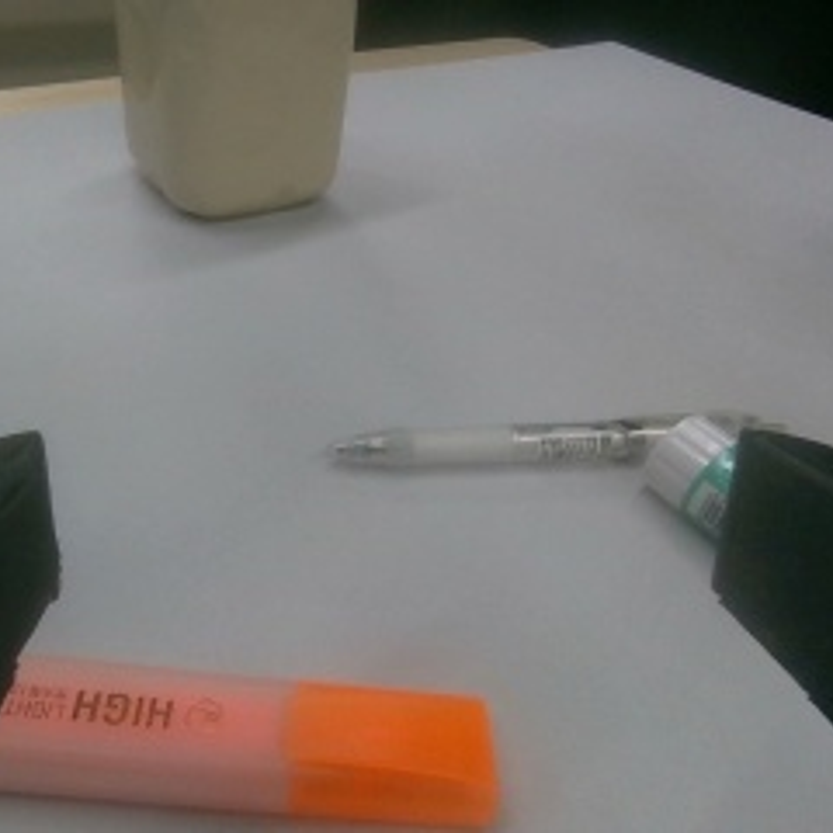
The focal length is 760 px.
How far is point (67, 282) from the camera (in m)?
0.282
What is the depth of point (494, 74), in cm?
52.9
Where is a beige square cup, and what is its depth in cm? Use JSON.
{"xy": [234, 98], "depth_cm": 29.4}
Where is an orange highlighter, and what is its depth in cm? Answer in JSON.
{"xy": [255, 751], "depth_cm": 14.2}
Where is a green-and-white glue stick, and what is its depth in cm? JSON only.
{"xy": [688, 473], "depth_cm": 20.6}
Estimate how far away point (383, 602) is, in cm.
18.7
